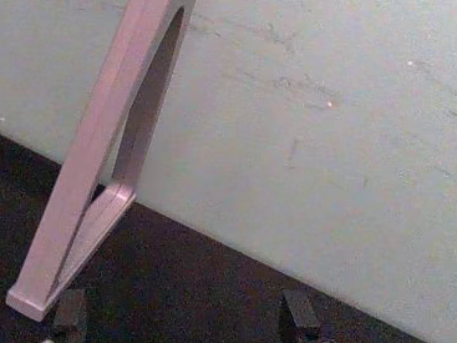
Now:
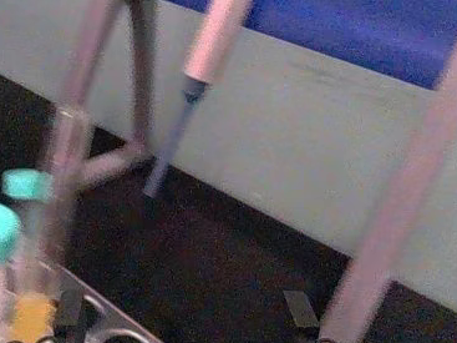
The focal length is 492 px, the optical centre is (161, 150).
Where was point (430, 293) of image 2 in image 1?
[172, 214]
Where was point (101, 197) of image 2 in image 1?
out of view
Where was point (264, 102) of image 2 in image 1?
[4, 10]
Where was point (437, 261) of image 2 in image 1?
[178, 181]
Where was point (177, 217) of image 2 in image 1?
out of view
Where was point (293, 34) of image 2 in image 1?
out of view
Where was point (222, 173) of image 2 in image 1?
out of view
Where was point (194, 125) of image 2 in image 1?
out of view
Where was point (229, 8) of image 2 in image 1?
out of view
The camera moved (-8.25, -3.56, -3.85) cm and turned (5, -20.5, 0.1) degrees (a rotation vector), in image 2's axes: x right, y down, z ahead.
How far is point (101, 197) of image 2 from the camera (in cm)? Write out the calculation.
Match in image 1: out of view, so can't triangulate
Depth ≈ 50.1 cm
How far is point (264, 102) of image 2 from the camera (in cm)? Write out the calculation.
Match in image 1: (4, 10)
Lens distortion: small
With the camera's turn undone = (4, 10) rotated by (-5, 20.5, -0.1) degrees = (186, 61)
Shift in x = 186 - 264 = -78 px
Pixels from centre = 186 - 161 = 25 px
Depth = (focal length * move right - pixels from centre * move ahead) / shift = (492 * (-8.25) - 25 * (-3.85)) / (-78) = (-4059 - (-96.25)) / (-78) = -3962.75 / (-78) = 50.8 cm
